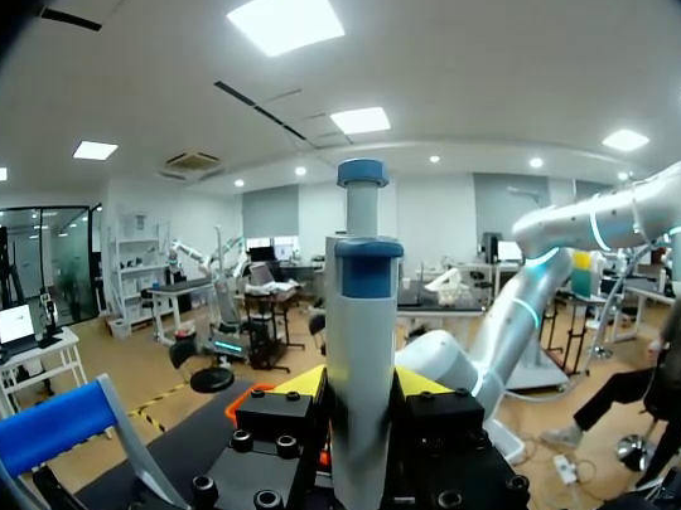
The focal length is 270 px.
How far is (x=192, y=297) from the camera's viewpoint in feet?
15.652

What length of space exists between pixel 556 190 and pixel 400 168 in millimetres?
3464

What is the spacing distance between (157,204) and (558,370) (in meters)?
6.191

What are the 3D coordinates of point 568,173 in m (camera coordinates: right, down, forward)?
(4.433, -1.722, 3.683)

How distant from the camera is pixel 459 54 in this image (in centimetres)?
148.5

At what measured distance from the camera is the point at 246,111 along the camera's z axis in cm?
242.7

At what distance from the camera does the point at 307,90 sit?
7.089 ft

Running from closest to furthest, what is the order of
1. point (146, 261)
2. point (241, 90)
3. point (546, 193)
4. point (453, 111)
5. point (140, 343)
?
point (241, 90), point (453, 111), point (140, 343), point (146, 261), point (546, 193)

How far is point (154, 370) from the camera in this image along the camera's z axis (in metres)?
2.119

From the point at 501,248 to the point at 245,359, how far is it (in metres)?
4.643

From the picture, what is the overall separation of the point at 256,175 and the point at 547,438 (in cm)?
523.9

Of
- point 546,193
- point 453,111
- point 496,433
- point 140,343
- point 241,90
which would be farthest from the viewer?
point 546,193

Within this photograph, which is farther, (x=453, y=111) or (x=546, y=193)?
(x=546, y=193)

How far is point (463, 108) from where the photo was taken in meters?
2.379

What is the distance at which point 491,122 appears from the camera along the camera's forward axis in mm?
2591

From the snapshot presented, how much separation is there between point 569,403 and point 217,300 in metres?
3.498

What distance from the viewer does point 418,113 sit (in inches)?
104.28

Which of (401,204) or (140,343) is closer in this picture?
(140,343)

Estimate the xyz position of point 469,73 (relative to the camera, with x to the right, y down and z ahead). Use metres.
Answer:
(1.068, -1.588, 1.713)

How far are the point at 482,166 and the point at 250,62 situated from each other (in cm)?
423.7

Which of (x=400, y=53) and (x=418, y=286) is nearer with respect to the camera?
(x=400, y=53)

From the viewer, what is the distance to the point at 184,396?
1.768 metres

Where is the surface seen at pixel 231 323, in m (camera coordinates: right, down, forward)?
(-1.221, 0.740, 2.741)
